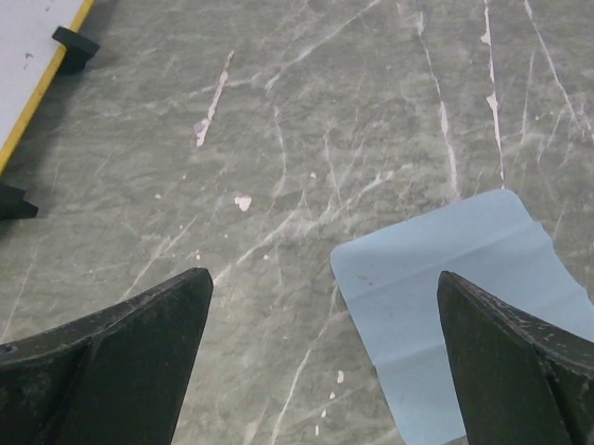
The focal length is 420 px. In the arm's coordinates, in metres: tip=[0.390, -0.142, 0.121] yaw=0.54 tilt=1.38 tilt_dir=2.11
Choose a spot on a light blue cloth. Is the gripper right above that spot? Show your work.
Light blue cloth: at (482, 238)
Spot straight below the gripper: (345, 353)
Gap right in the image ≈ 0.090 m
Gap up in the image ≈ 0.073 m
Image right, in the arm's axes = (cos(yaw), sin(yaw)) = (cos(0.54), sin(0.54)) = (0.858, 0.514)
Image up, in the arm's axes = (-sin(yaw), cos(yaw)) = (-0.514, 0.858)
Move = gap right × image right + gap up × image up = 0.090 × (0.858, 0.514) + 0.073 × (-0.514, 0.858) = (0.040, 0.109) m
Goal = tip + move = (0.390, -0.142) + (0.040, 0.109) = (0.430, -0.033) m
Distance to move = √(0.040² + 0.109²) = 0.116 m
Lined up (within 0.02 m)? 0.116 ≥ 0.02, so no
